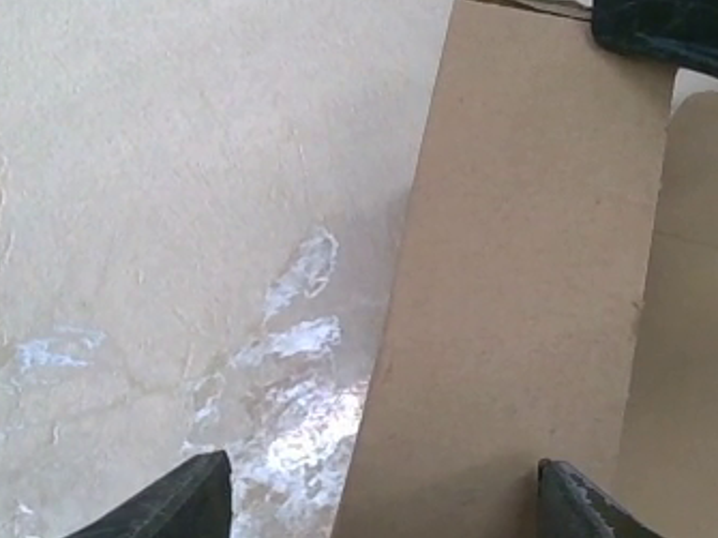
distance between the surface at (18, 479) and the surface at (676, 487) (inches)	7.5
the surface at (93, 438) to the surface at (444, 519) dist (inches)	5.2
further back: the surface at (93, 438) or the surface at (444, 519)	surface at (93, 438)
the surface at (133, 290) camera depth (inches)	10.0
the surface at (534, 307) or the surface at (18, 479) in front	surface at (534, 307)
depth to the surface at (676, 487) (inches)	9.4
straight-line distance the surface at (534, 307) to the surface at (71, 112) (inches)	6.9
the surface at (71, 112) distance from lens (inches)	10.6
